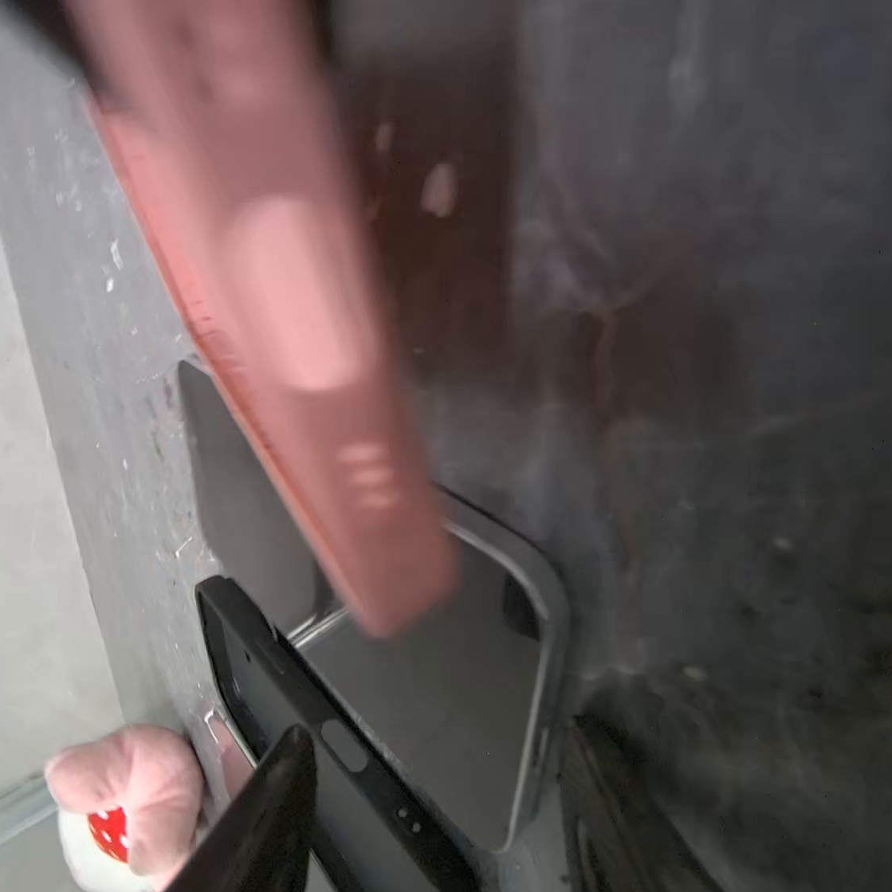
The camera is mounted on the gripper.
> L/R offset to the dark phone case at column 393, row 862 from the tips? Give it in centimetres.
Looks like 1.3 cm to the left.
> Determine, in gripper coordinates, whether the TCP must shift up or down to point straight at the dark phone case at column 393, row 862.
It's down in the gripper's frame.
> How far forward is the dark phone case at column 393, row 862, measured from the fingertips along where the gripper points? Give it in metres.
Roughly 0.028 m.
